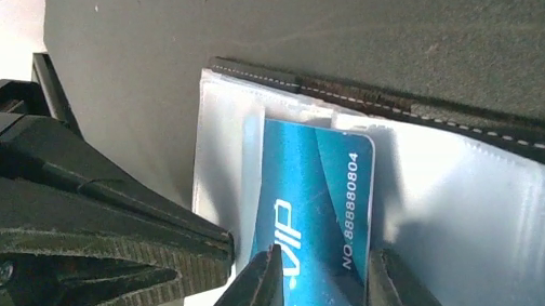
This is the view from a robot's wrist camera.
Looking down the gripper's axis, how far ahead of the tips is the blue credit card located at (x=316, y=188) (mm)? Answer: about 14mm
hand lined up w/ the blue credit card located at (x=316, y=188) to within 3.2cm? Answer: yes
